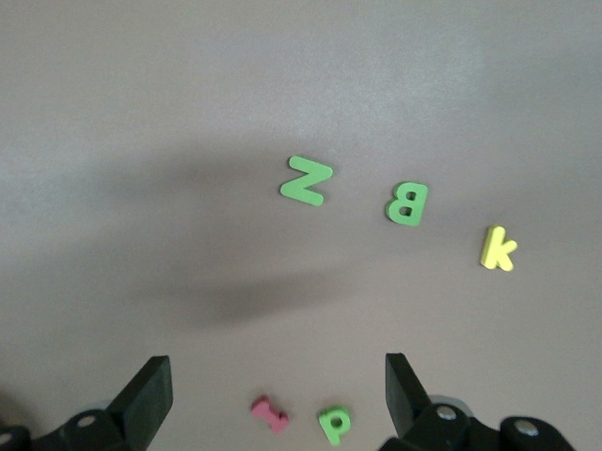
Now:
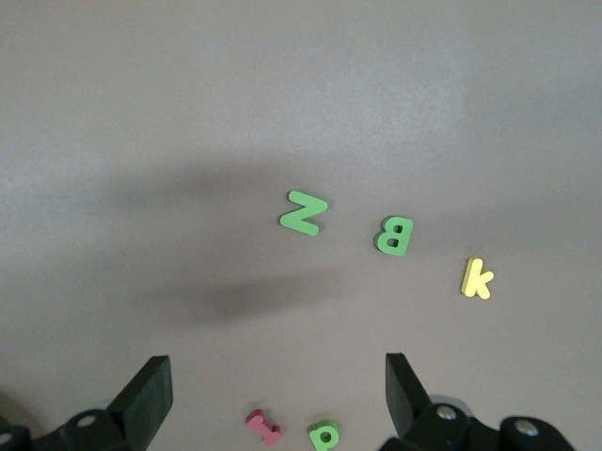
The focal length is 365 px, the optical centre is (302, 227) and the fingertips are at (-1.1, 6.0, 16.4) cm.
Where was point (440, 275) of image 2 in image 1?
[458, 246]
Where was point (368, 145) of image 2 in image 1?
[376, 103]
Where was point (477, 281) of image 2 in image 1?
[498, 251]
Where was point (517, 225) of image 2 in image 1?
[543, 189]
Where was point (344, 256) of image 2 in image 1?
[352, 228]
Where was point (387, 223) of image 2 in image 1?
[398, 189]
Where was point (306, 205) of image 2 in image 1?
[309, 172]
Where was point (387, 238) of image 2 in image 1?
[399, 206]
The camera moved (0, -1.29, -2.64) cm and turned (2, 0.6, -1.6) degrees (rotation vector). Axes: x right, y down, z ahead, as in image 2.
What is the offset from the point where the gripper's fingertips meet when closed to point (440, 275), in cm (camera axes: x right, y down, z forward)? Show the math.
Match in image 1: (458, 246)
Lens distortion: small
Corrected for the turn = (458, 246) rotated by (-2, -0.6, 1.6) degrees = (453, 263)
Shift in x = 453 − 440 = 13 px
Pixels from centre = 453 − 302 = 151 px
Depth = (focal length × move right − pixels from centre × move ahead) / shift = (365 × 0 − 151 × (-2.64)) / 13 = (0 − (-398.64)) / 13 = 398.64 / 13 = 30.7 cm
Right of the camera = (x − centre x) × depth / focal length = (440 − 302) × 30.7 / 365 = 11.6 cm
Down from the camera = (y − centre y) × depth / focal length = (275 − 227) × 30.7 / 365 = 4.0 cm
From the fingertips = (right, down, depth) − fingertips = (11.6, 4.0, 30.7) − (-1.1, 6.0, 16.4) = (12.7, -2.0, 14.3) cm
If I closed now, would that point be between the fingertips? no
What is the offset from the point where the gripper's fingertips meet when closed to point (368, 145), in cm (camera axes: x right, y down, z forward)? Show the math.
Match in image 1: (376, 103)
Lens distortion: small
Corrected for the turn = (376, 103) rotated by (-2, -0.6, 1.6) degrees = (374, 119)
Shift in y = 119 − 145 = -26 px
Pixels from centre = 119 − 227 = -108 px
Depth = (focal length × move down − pixels from centre × move ahead) / shift = (365 × (-1.29) − (-108) × (-2.64)) / (-26) = (-470.85 − 285.12) / (-26) = -755.97 / (-26) = 29.1 cm
Right of the camera = (x − centre x) × depth / focal length = (368 − 302) × 29.1 / 365 = 5.3 cm
Down from the camera = (y − centre y) × depth / focal length = (145 − 227) × 29.1 / 365 = -6.5 cm
From the fingertips = (right, down, depth) − fingertips = (5.3, -6.5, 29.1) − (-1.1, 6.0, 16.4) = (6.4, -12.5, 12.7) cm
If I closed now, would that point be between the fingertips? no
